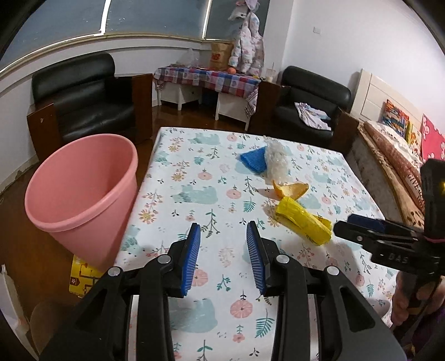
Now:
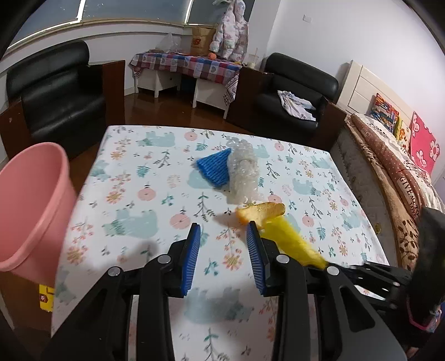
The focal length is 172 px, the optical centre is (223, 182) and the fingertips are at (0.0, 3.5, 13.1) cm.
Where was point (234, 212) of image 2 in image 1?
[272, 189]
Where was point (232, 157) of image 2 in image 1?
[268, 150]
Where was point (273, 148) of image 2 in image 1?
[295, 148]
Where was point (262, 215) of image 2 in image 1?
[292, 192]
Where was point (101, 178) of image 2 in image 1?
[164, 164]
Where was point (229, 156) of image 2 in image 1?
[266, 150]
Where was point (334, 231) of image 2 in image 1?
[347, 209]
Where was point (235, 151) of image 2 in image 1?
[270, 146]
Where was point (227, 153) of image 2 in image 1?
[262, 149]
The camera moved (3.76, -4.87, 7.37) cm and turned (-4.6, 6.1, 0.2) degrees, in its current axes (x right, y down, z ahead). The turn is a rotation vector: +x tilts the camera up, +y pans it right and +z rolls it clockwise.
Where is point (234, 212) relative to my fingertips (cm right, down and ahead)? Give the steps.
Match in image 1: (272, 189)
Lens distortion: small
Without the rotation = (272, 189) rotated by (4.6, -6.1, -0.2) degrees = (253, 175)
Shift in y = 175 - 212 = -37 px
Pixels from centre = 175 - 182 = -7 px
Depth = (focal length · move down - pixels from centre · move ahead) / shift = (172 · (-4.87) - (-7) · 7.37) / (-37) = (-837.64 - (-51.59)) / (-37) = -786.05 / (-37) = 21.2 cm
Right of the camera = (x - centre x) · depth / focal length = (234 - 223) · 21.2 / 172 = 1.4 cm
Down from the camera = (y - centre y) · depth / focal length = (212 - 182) · 21.2 / 172 = 3.7 cm
From the fingertips = (right, down, depth) - fingertips = (1.4, 3.7, 21.2) - (0.0, 3.5, 13.1) = (1.4, 0.2, 8.1) cm
Between the fingers? no
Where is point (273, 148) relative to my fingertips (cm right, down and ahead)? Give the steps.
Match in image 1: (295, 148)
Lens distortion: too large to triangulate
Depth by eye ≈ 34.1 cm
Right of the camera ≈ 10.4 cm
Down from the camera ≈ -7.2 cm
From the fingertips = (right, down, depth) - fingertips = (10.4, -7.2, 34.1) - (0.0, 3.5, 13.1) = (10.4, -10.7, 21.0) cm
Between the fingers? no
